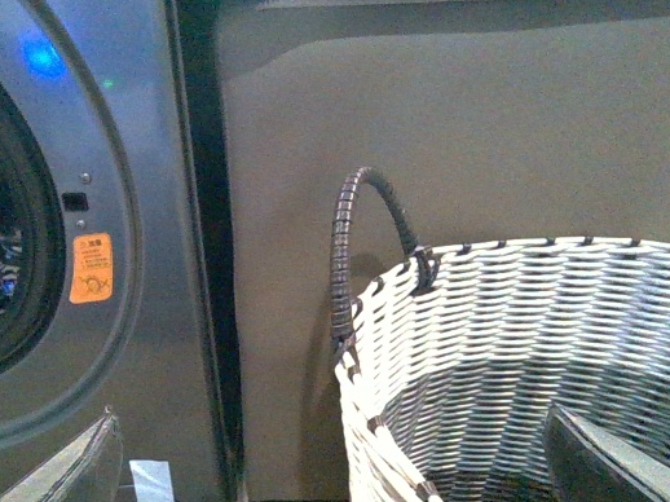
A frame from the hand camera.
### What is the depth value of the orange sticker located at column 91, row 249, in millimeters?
420 mm

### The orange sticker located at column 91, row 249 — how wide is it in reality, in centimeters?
3.3 cm

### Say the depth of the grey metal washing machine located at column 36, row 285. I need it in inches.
17.5 in

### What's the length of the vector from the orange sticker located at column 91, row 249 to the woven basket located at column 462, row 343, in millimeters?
323 mm

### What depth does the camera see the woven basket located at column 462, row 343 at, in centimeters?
44.6 cm

